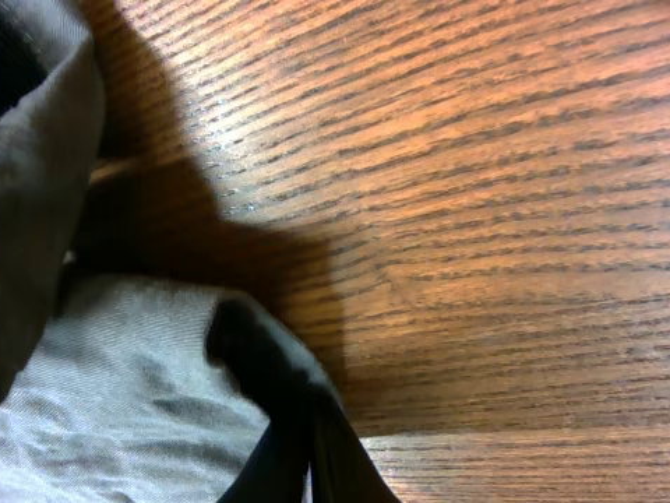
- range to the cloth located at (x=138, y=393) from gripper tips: 35 millimeters
